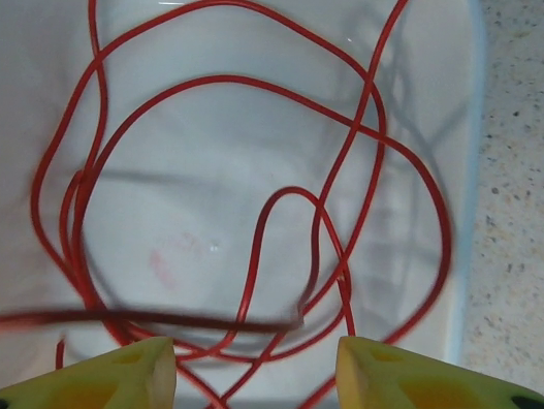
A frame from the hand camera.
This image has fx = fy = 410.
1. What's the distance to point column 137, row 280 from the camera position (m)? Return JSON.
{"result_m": 0.179}
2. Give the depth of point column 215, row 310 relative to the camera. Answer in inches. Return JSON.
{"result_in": 7.2}
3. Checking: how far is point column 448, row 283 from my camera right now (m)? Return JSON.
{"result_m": 0.135}
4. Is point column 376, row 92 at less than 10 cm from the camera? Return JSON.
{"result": false}
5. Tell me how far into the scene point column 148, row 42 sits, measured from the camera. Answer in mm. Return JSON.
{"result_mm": 177}
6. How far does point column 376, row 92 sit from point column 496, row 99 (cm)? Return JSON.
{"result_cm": 6.8}
